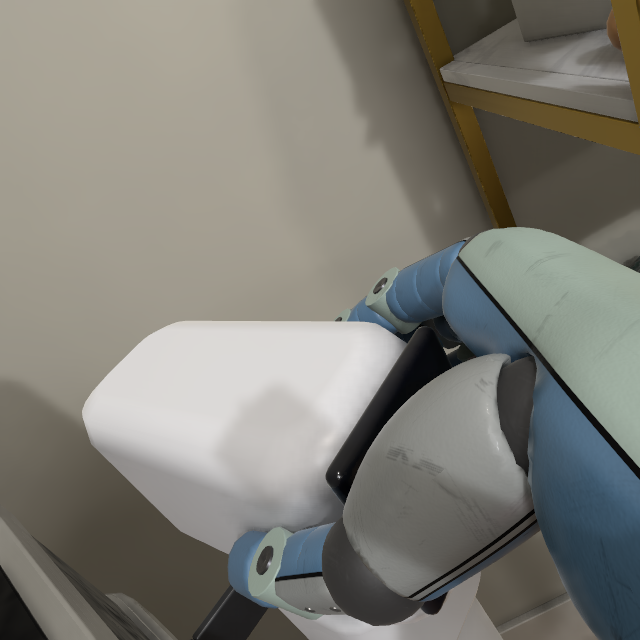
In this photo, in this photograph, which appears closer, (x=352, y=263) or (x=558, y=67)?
(x=558, y=67)

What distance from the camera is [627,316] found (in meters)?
0.067

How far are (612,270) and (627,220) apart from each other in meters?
0.658

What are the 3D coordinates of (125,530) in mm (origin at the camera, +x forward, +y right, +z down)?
(739, -253, 274)

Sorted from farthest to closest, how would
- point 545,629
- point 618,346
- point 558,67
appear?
1. point 545,629
2. point 558,67
3. point 618,346

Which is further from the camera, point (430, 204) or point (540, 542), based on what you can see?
point (540, 542)

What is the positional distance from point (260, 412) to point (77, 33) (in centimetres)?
48.8

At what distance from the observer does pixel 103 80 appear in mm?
503

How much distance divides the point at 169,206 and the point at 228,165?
0.235 ft

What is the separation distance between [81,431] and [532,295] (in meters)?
0.668

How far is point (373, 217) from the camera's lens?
602mm

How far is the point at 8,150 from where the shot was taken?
1.693 ft

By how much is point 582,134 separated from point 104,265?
451 millimetres

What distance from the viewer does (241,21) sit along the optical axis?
0.500 meters

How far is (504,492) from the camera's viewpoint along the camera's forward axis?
73 millimetres

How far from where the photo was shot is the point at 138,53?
0.498 metres

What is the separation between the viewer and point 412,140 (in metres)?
0.572

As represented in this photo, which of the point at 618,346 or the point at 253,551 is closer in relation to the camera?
the point at 618,346

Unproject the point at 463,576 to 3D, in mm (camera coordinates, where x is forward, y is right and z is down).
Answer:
(83, 21, 37)

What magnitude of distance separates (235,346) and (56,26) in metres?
0.461

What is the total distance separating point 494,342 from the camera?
0.290ft

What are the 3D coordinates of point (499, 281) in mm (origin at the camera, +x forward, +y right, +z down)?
(94, 30, -6)

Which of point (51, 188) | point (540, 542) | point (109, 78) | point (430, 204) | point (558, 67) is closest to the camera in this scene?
point (558, 67)
